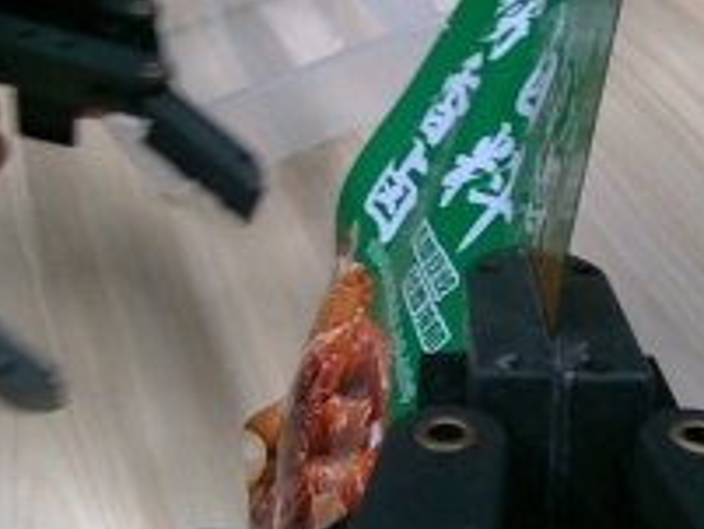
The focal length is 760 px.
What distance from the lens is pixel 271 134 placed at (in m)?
0.325

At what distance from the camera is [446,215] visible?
15.8 cm

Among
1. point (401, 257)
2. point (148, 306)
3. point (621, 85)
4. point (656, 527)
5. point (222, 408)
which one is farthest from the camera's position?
point (621, 85)

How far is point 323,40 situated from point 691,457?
0.356 m

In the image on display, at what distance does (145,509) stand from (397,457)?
8.50 inches

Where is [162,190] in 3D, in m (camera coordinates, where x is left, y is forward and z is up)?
(0.082, 0.348, 0.033)

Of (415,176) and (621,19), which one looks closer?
(415,176)

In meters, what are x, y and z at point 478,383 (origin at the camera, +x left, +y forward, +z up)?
(-0.013, 0.077, -0.012)

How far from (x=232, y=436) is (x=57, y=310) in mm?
99

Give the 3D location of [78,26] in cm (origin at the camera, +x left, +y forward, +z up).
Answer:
(7.8, 23.0, 6.9)

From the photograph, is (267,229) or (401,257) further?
(267,229)

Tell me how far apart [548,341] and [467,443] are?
18 millimetres

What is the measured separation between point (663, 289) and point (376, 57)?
146 millimetres

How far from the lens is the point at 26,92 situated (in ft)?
0.741

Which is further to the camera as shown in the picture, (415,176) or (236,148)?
(236,148)

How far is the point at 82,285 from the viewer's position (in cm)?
32.5

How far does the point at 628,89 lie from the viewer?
0.338 metres

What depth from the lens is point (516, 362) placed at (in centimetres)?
7.8

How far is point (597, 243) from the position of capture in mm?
291

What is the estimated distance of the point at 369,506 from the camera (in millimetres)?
62

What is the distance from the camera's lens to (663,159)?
0.309m

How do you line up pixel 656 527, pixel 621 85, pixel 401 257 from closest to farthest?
pixel 656 527 → pixel 401 257 → pixel 621 85

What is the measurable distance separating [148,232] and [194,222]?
0.77 inches
